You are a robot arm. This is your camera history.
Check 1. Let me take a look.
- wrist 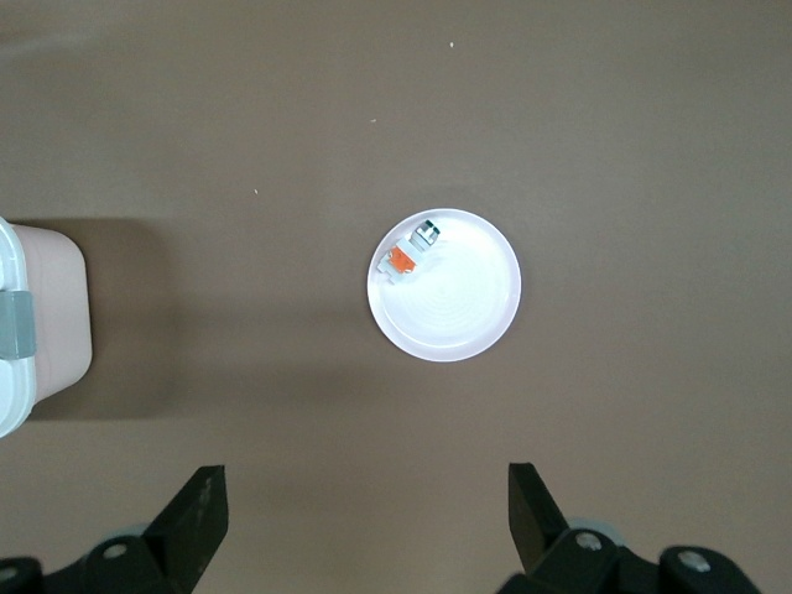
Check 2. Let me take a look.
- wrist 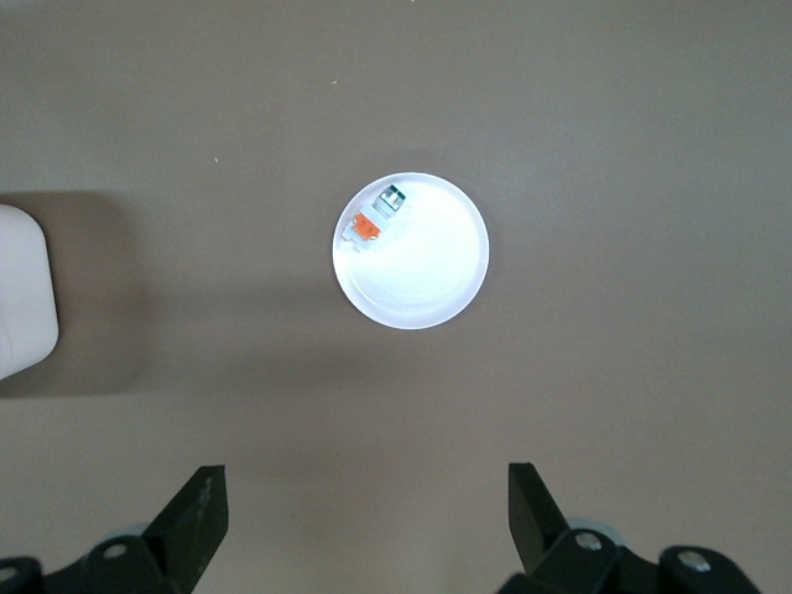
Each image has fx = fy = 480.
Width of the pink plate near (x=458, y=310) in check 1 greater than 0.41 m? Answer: No.
